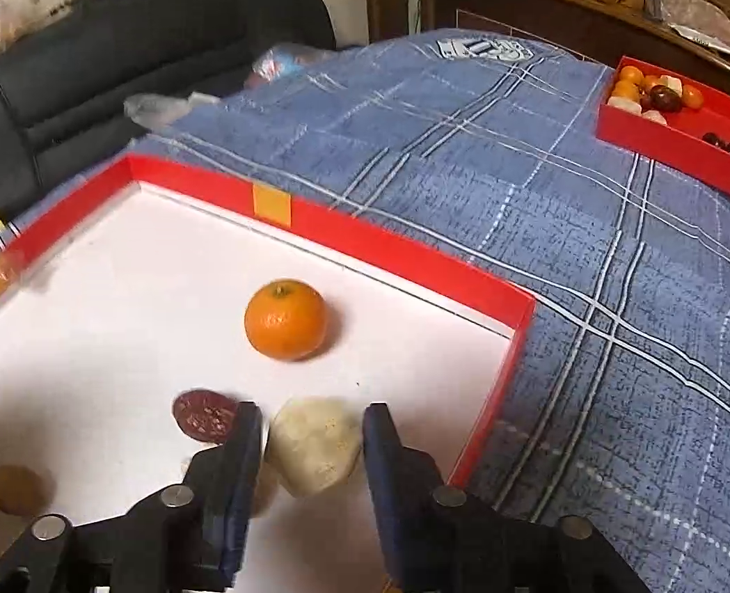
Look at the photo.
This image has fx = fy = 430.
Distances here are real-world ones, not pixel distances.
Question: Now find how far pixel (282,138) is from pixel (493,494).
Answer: 27.2 cm

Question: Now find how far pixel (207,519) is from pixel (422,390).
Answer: 11.0 cm

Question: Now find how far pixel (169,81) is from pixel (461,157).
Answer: 92.9 cm

